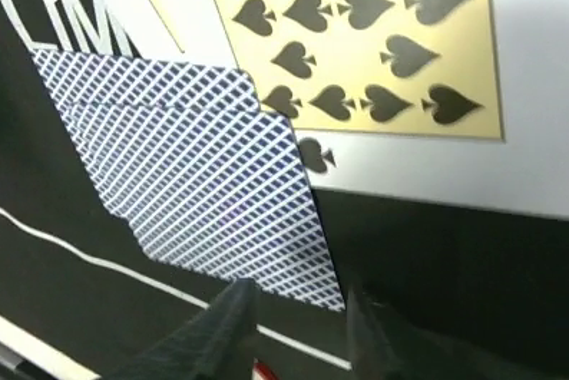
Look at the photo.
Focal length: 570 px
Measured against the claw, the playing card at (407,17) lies right.
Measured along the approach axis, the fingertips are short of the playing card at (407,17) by 6 millimeters.
